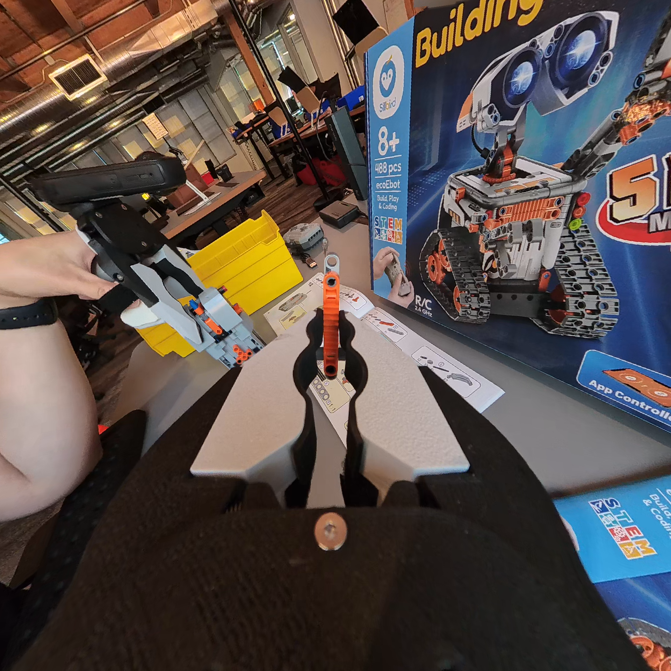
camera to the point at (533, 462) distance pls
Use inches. I'd estimate 7.0 in.
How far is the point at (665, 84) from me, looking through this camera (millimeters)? About 111 mm.
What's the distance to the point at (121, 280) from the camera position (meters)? 0.263 m from the camera.
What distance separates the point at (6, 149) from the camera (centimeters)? About 457.6 cm.
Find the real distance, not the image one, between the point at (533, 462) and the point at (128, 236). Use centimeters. About 38.9 cm apart.
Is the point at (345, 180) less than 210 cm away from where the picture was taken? nope
